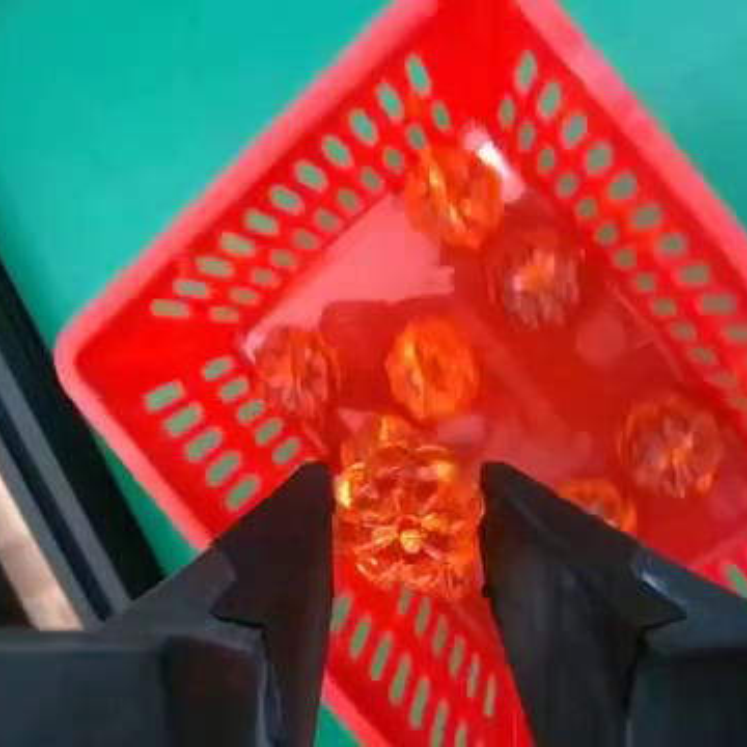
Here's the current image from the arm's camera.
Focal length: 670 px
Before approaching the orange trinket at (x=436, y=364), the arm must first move 1 centimetre right and 1 centimetre up.
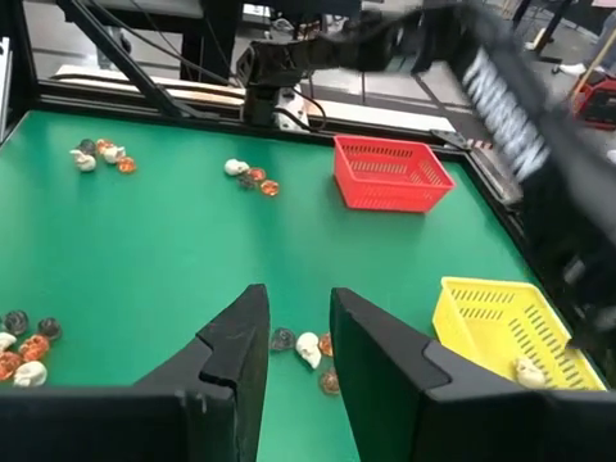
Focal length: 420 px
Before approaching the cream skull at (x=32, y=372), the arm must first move 19 centimetres left and 16 centimetres down.
